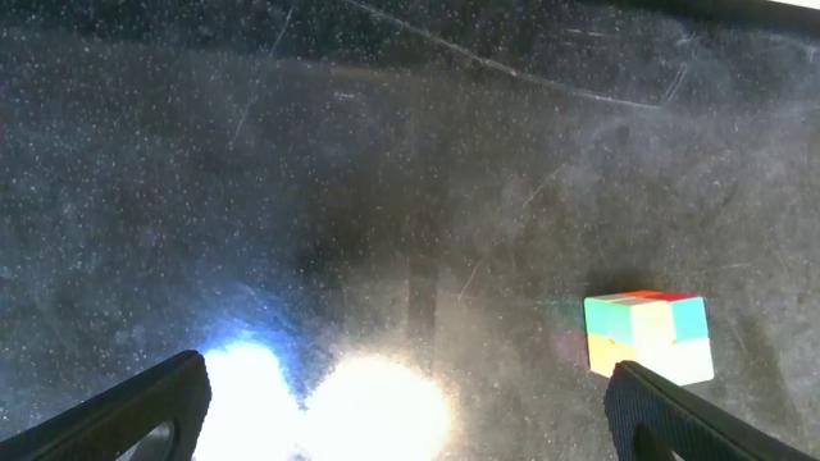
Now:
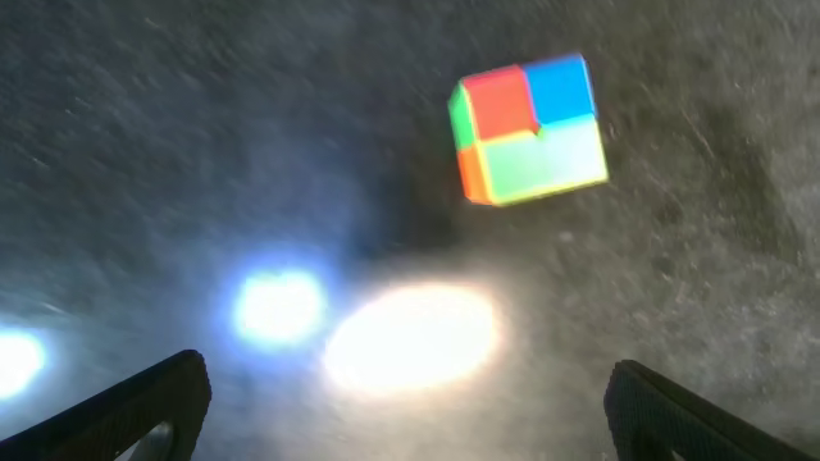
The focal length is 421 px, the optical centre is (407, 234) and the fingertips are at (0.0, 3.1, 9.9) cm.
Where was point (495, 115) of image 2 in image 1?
[647, 327]
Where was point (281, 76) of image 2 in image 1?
[470, 261]
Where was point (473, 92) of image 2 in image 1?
[634, 308]
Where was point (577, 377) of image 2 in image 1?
out of view
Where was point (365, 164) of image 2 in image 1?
[522, 334]
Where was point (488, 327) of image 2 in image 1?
out of view
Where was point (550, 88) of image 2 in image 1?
[682, 314]
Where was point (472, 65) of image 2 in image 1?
[600, 270]
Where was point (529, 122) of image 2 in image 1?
[670, 337]
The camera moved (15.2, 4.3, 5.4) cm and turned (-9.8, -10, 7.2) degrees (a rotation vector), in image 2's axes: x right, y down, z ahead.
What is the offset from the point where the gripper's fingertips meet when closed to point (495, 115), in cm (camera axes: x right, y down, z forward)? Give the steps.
In image 1: (647, 327)
Lens distortion: small
Without the rotation = (647, 327) rotated by (9.8, 10, -7.2) degrees = (757, 222)
Shift in x = 757 - 495 = 262 px
Pixels from centre = 757 - 407 = 350 px
Depth = (focal length * move right - pixels from centre * move ahead) / shift = (421 * 15.2 - 350 * 5.4) / 262 = (6399.2 - 1890) / 262 = 4509.2 / 262 = 17.2 cm
Right of the camera = (x - centre x) * depth / focal length = (495 - 407) * 17.2 / 421 = 3.6 cm
Down from the camera = (y - centre y) * depth / focal length = (115 - 234) * 17.2 / 421 = -4.9 cm
From the fingertips = (right, down, depth) - fingertips = (3.6, -4.9, 17.2) - (0.0, 3.1, 9.9) = (3.6, -8.0, 7.3) cm
Between the fingers? no
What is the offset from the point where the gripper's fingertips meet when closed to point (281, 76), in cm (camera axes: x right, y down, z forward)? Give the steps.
In image 1: (470, 261)
Lens distortion: small
Without the rotation = (470, 261) rotated by (9.8, 10, -7.2) degrees = (547, 175)
Shift in x = 547 - 281 = 266 px
Pixels from centre = 547 - 407 = 140 px
Depth = (focal length * move right - pixels from centre * move ahead) / shift = (421 * 15.2 - 140 * 5.4) / 266 = (6399.2 - 756) / 266 = 5643.2 / 266 = 21.2 cm
Right of the camera = (x - centre x) * depth / focal length = (281 - 407) * 21.2 / 421 = -6.3 cm
Down from the camera = (y - centre y) * depth / focal length = (76 - 234) * 21.2 / 421 = -8.0 cm
From the fingertips = (right, down, depth) - fingertips = (-6.3, -8.0, 21.2) - (0.0, 3.1, 9.9) = (-6.3, -11.1, 11.3) cm
Between the fingers? no
